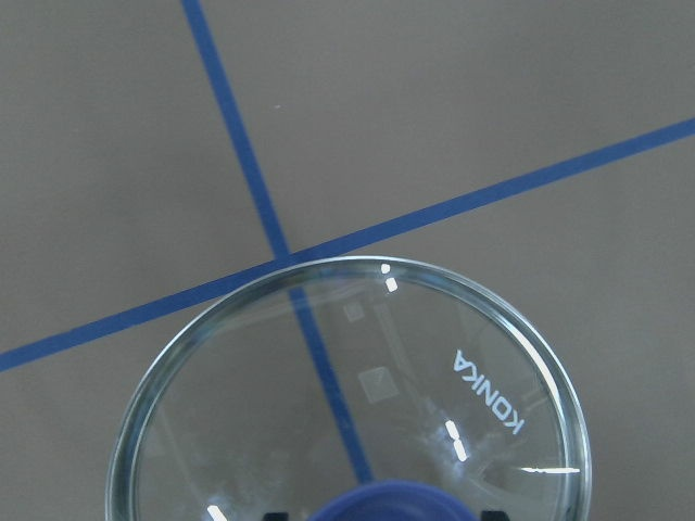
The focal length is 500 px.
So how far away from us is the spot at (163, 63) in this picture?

11.3 inches

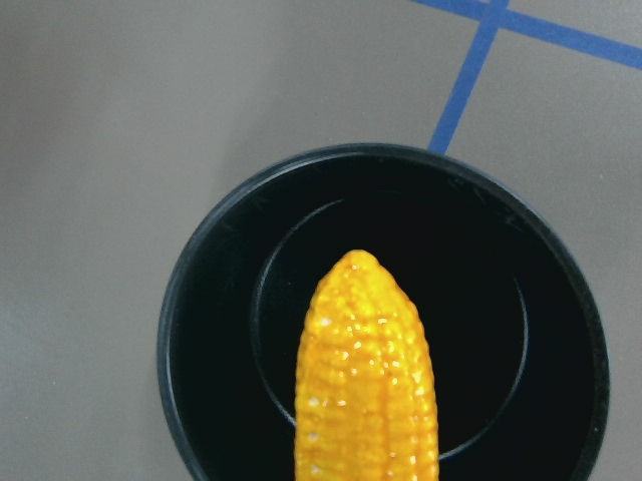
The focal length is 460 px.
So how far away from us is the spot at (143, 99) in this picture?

11.5 inches

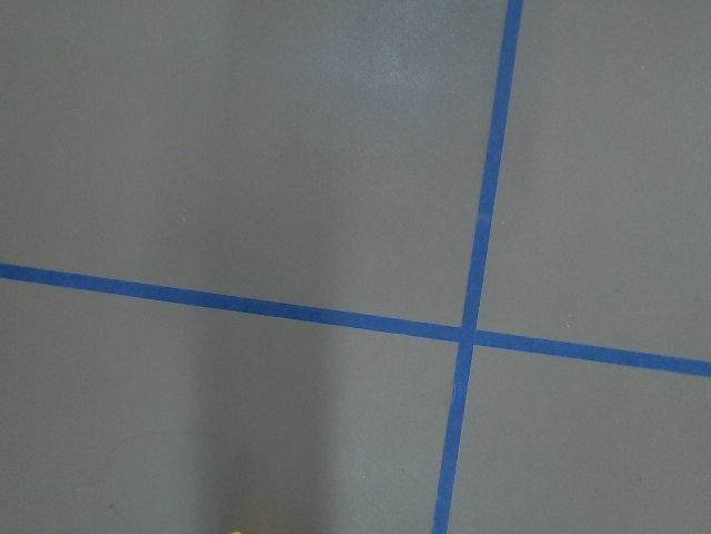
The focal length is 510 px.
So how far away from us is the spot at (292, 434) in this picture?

13.5 inches

